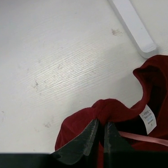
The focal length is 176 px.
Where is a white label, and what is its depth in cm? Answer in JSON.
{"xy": [147, 119], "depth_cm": 22.0}
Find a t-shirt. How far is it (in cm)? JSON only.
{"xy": [109, 108], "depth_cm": 14.8}
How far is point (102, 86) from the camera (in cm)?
35.8
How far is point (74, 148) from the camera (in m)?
0.086
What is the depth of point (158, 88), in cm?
29.7
